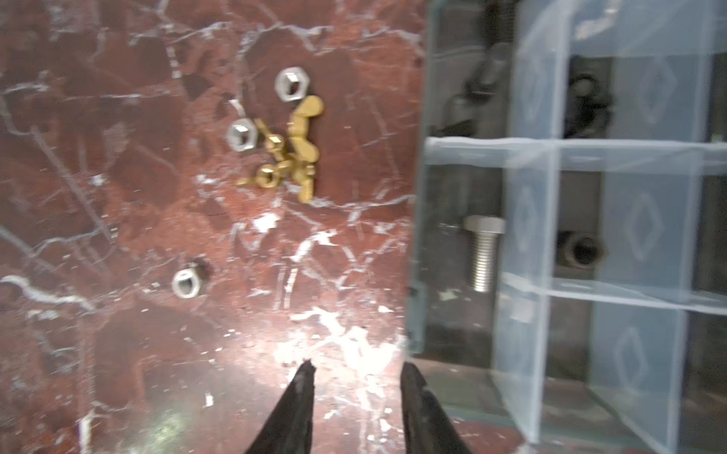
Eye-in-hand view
(1) From where this photo was taken, how far away is pixel (189, 204)? Report lengths in cm. A rough figure will do. Return JSON.
Solution: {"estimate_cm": 23}
(2) How far back from the lens is pixel (337, 210)? Report lengths in cm. A rough figure will do. Return JSON.
Solution: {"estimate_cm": 21}
(3) Range to pixel (384, 186)? Report lengths in cm. A rough figure will do. Return JSON.
Solution: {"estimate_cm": 20}
(4) Let me check the distance from pixel (595, 167) to pixel (559, 381). Report lengths in cm. A rough figure will do. Return JSON.
Solution: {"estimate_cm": 14}
(5) Depth of pixel (604, 341) from the viewer? Report lengths in cm. A rough figure will do. Return JSON.
Solution: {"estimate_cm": 17}
(6) Determine whether pixel (595, 167) is located at a distance greater than 9 centimetres from the camera. Return JSON.
Solution: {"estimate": true}
(7) What depth does the camera see pixel (559, 381) at? Report lengths in cm. A rough figure will do. Return JSON.
Solution: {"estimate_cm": 18}
